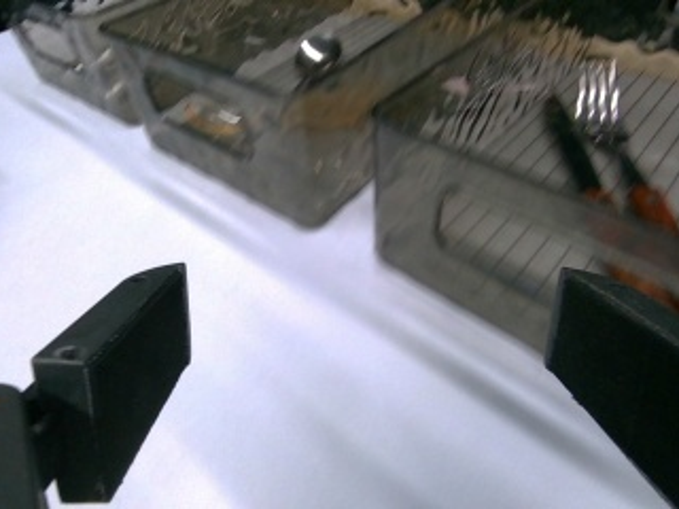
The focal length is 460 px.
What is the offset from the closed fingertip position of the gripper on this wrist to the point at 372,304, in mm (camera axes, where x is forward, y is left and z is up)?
(90, -10, -15)

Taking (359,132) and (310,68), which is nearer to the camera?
(359,132)

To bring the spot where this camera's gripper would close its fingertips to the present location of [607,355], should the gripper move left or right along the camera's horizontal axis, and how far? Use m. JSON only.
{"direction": "right", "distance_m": 0.043}

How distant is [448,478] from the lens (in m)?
0.153

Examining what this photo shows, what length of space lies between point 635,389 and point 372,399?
108mm

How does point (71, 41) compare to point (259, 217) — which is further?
point (71, 41)

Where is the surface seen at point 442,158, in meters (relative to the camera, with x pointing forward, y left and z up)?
(0.151, -0.033, 0.031)

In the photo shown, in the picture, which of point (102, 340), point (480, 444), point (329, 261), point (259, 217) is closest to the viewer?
point (102, 340)

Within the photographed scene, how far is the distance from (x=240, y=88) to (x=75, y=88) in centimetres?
22.9

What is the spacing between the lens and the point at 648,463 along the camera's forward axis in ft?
0.244

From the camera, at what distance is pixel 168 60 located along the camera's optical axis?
0.220 meters

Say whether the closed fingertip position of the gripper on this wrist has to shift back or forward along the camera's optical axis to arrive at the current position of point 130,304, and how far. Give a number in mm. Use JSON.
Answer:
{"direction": "back", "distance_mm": 36}

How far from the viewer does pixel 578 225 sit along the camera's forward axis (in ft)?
0.428

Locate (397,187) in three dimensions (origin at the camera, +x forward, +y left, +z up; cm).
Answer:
(17.7, -2.2, 2.5)

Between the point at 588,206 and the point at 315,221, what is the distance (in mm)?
133

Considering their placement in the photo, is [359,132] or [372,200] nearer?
[359,132]

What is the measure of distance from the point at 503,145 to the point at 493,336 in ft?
0.433

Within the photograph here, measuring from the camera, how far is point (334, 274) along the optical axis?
0.215 metres

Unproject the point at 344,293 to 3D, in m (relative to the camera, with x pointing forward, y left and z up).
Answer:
(0.207, -0.002, -0.018)

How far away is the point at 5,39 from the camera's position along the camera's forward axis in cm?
46.5

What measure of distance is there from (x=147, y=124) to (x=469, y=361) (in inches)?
9.20

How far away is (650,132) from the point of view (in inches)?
10.66

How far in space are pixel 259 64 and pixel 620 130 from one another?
0.835 ft

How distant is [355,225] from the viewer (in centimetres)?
23.5

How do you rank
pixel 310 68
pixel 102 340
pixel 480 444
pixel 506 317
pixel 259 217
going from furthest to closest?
pixel 310 68 > pixel 259 217 > pixel 506 317 > pixel 480 444 > pixel 102 340

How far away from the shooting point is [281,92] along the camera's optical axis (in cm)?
18.4

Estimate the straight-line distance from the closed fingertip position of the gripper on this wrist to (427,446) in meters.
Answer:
0.081
